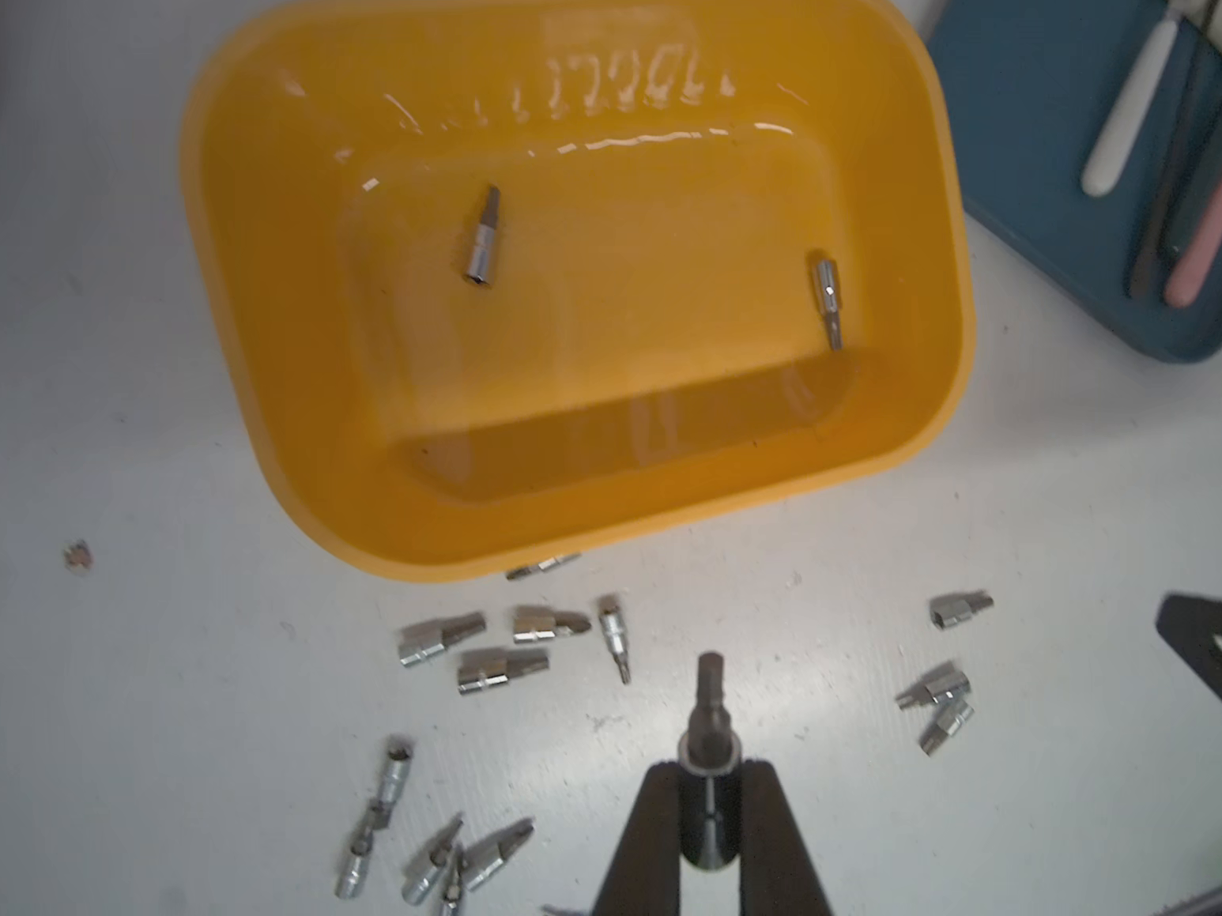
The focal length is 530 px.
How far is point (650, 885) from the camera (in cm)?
6.3
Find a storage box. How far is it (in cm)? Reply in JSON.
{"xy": [267, 311], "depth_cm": 17.1}
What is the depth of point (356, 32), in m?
0.16
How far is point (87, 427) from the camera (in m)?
0.20
